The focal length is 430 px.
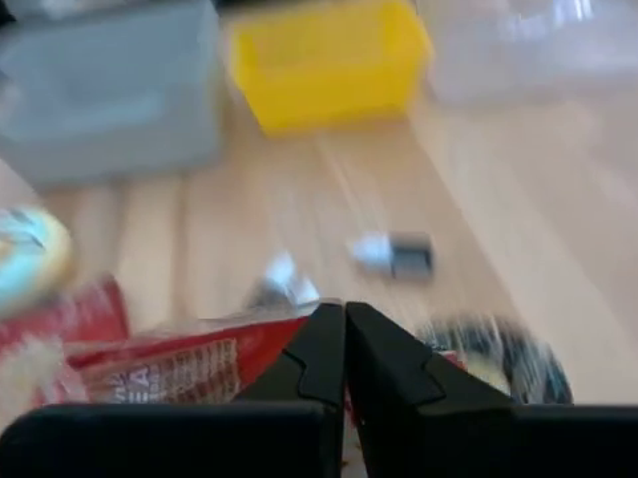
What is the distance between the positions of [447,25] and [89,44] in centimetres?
36.6

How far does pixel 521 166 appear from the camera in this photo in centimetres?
31.7

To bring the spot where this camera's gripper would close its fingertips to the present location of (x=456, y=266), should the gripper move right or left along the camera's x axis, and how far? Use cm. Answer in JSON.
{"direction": "right", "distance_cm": 7.8}

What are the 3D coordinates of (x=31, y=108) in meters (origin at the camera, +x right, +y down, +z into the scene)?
(-0.265, -0.120, 0.380)

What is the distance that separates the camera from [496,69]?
1.327ft

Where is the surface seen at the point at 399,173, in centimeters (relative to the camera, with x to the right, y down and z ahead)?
(6.0, -4.9, 32.6)

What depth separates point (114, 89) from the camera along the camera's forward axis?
1.377 ft

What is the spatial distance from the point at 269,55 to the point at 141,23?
0.12 m

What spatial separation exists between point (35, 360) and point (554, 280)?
30.7 centimetres

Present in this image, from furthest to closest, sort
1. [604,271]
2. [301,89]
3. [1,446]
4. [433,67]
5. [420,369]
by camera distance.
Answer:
[433,67]
[301,89]
[604,271]
[420,369]
[1,446]

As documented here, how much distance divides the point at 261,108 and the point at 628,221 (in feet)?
0.87

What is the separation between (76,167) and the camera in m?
0.34

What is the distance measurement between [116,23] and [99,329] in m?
0.29

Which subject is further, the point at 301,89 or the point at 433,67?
the point at 433,67

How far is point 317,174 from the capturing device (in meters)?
0.33

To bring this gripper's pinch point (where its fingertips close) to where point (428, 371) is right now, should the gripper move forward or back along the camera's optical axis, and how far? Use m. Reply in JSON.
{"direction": "back", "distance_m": 0.042}

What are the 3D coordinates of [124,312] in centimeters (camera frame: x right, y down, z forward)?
(-12.0, 4.6, 25.8)

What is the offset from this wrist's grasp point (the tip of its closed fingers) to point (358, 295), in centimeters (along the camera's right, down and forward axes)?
(1.8, 1.5, 15.0)

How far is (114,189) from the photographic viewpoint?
347 millimetres

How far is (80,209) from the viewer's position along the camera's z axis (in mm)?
335

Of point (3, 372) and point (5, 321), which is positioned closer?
point (3, 372)

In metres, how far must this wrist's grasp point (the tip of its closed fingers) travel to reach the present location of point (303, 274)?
0.17

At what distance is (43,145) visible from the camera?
31.9 cm

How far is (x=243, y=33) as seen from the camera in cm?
38.1

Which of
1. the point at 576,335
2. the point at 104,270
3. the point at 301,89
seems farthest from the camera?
the point at 301,89

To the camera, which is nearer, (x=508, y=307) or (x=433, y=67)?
(x=508, y=307)

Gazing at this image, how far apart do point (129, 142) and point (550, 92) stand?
0.35 meters
